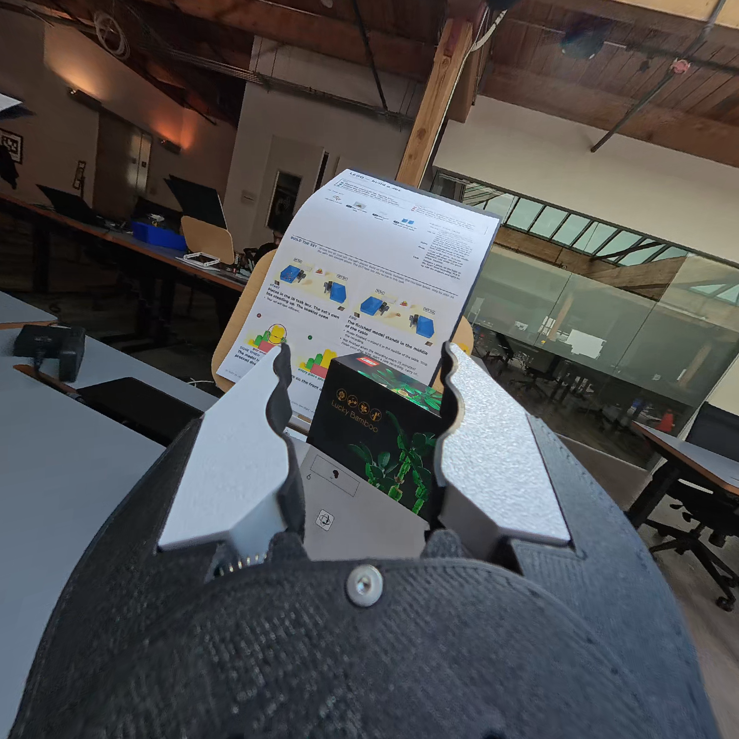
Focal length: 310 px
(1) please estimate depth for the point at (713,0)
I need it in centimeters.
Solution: 189.4 centimeters
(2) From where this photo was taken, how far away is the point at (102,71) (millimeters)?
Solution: 4693 millimeters
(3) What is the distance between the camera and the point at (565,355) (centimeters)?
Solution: 377.1 centimeters
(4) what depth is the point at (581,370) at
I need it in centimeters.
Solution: 380.3 centimeters
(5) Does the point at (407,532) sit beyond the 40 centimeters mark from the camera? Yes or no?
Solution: No
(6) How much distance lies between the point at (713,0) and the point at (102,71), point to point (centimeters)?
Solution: 711.8 centimeters
